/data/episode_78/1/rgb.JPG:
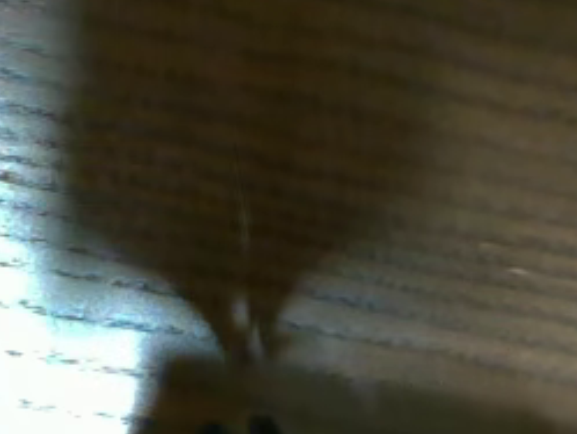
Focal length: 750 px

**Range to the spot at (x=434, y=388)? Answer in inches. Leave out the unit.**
4.6

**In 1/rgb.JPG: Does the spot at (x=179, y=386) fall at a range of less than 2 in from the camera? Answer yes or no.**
No.

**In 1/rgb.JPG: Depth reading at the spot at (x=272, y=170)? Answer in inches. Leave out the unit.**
4.0

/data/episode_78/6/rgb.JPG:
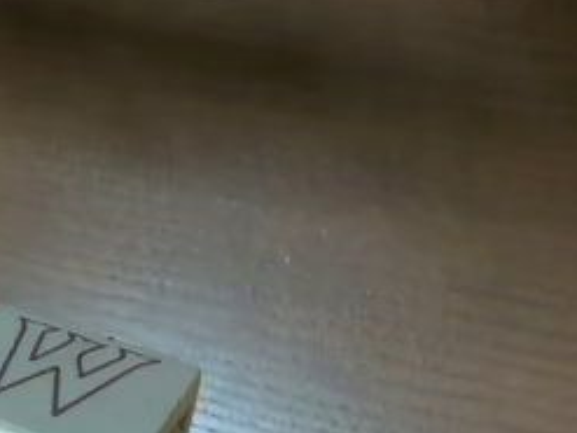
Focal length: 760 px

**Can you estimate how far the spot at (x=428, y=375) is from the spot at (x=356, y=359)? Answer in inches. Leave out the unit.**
0.7

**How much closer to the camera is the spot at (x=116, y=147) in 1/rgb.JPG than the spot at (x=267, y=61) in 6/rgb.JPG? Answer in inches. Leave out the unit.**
4.3

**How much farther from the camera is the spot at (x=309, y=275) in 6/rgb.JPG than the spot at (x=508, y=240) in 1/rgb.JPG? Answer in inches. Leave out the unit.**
3.8

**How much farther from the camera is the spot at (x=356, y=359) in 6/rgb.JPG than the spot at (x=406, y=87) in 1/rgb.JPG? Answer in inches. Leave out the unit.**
4.1

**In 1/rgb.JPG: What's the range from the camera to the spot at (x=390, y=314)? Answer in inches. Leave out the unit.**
4.4

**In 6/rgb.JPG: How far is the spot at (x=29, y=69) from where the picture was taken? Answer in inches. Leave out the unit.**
8.4

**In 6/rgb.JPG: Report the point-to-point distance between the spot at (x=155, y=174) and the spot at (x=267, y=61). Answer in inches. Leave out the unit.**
1.7

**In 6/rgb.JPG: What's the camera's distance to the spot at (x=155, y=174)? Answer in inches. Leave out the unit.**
8.3

